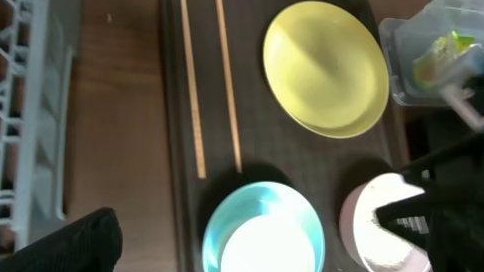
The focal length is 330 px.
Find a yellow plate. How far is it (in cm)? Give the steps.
Position in the image: (325, 67)
Opposite edges: (275, 18), (377, 120)
Span in the image = sqrt((377 - 275)^2 + (120 - 18)^2) = 144 px
Physical span ≈ 18.6 cm
Distance from the camera = focal length * physical span / span in the image = 330 * 18.6 / 144 = 42.6 cm
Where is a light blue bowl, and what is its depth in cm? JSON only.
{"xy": [261, 198], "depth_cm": 31.2}
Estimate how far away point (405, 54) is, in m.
0.493
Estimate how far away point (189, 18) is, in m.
0.380
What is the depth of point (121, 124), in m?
0.326
